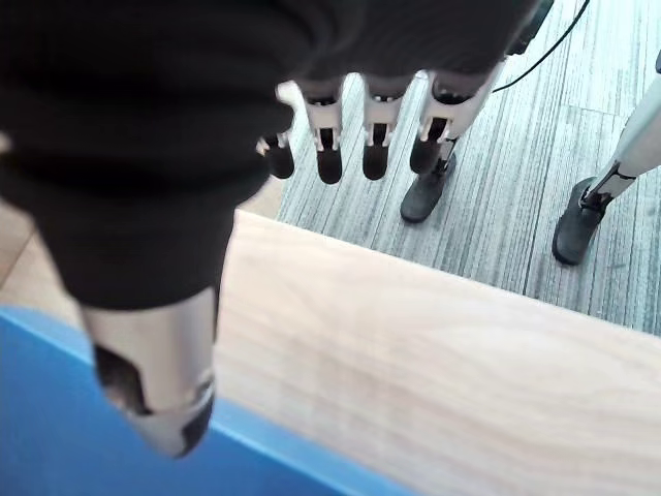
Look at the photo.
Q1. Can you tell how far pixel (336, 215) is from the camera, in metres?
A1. approx. 0.974 m

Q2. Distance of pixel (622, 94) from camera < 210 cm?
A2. yes

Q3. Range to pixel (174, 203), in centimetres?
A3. approx. 5.6 cm

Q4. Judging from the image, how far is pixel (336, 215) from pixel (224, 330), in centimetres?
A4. approx. 77.8 cm

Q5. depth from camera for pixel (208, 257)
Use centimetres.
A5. approx. 6.7 cm

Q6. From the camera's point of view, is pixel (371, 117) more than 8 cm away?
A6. yes

